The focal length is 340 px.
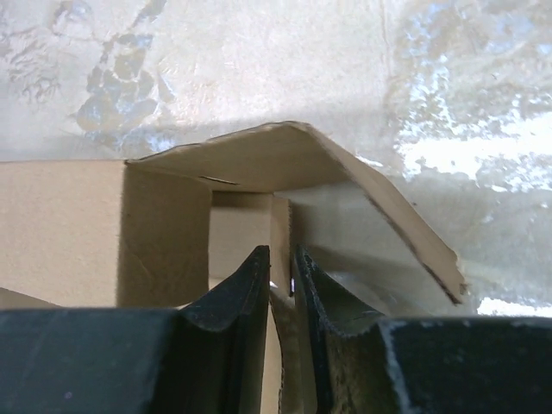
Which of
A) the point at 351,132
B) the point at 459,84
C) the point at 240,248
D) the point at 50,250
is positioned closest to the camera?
the point at 50,250

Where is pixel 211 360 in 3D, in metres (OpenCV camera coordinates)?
(-0.010, 0.021, 0.048)

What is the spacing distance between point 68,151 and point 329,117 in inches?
8.21

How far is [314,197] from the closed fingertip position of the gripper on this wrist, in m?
0.037

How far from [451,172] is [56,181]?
0.150 m

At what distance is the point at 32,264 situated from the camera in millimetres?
117

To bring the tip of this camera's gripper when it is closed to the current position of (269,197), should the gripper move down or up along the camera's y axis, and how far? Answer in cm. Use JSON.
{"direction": "up", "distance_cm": 2.6}

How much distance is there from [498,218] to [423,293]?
0.044 meters

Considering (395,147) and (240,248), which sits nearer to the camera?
(395,147)

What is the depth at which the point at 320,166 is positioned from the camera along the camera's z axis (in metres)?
0.124

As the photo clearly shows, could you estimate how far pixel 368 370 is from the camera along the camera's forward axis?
3.4 centimetres

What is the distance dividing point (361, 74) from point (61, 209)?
135 millimetres

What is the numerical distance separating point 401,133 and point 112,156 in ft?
0.629

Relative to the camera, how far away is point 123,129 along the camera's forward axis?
23.0cm

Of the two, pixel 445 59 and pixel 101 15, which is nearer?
pixel 445 59

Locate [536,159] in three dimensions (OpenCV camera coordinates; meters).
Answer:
(0.098, -0.020, 0.129)

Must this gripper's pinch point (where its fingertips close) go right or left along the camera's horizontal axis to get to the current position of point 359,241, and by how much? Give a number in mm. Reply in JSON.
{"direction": "right", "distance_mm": 38}

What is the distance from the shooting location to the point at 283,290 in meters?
0.176

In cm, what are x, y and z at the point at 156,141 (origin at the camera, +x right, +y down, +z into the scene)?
(-8.1, -4.5, 21.6)

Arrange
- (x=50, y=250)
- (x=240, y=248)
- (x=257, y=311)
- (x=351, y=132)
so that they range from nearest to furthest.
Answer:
1. (x=257, y=311)
2. (x=50, y=250)
3. (x=351, y=132)
4. (x=240, y=248)

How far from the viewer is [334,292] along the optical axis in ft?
0.300

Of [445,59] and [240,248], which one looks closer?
[445,59]

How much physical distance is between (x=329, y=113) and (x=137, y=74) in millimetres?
138

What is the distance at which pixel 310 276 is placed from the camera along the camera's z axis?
10.5 cm

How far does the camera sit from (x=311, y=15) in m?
0.167

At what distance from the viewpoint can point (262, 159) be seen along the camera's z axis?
11.1 cm

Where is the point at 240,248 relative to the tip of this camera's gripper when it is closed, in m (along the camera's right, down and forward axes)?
(-0.022, 0.002, 0.036)
